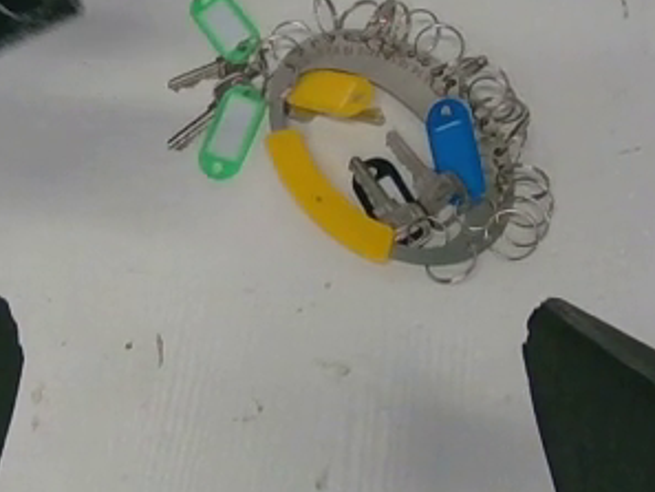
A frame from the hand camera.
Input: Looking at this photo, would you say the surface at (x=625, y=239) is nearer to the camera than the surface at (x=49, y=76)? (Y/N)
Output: Y
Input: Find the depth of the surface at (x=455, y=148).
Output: approximately 0.380 m
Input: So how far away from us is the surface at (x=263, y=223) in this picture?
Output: approximately 0.408 m
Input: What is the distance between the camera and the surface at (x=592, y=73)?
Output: approximately 0.387 m
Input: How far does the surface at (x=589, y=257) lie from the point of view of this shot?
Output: approximately 0.371 m
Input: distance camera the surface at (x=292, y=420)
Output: approximately 0.385 m
